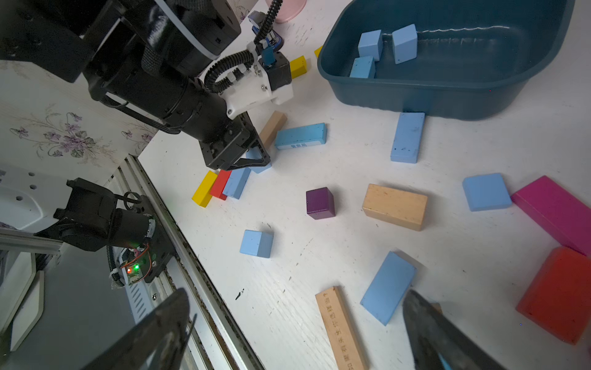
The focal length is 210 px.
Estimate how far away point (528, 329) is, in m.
0.170
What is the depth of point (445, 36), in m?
0.301
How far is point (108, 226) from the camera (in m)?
0.335
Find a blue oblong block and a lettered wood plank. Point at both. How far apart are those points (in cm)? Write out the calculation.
Blue oblong block: pixel (388, 286), depth ≈ 20.8 cm
Lettered wood plank: pixel (340, 329), depth ≈ 21.3 cm
Offset across the image ≈ 6.5 cm
Depth offset = 21.3 - 20.8 = 0.5 cm
Distance = √(offset across the image² + depth offset²) = √(6.5² + 0.5²) = 6.5 cm
